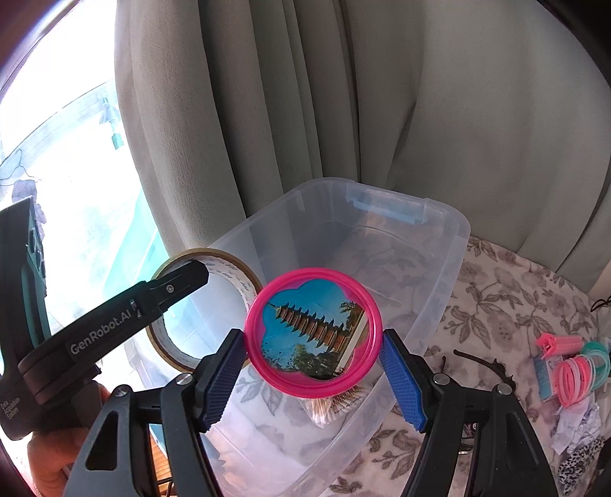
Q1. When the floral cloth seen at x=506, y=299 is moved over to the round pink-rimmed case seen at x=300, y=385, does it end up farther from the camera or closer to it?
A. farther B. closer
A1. B.

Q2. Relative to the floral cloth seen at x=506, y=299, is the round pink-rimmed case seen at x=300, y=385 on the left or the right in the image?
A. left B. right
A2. A.

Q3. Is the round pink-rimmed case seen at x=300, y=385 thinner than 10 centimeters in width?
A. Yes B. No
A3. A.

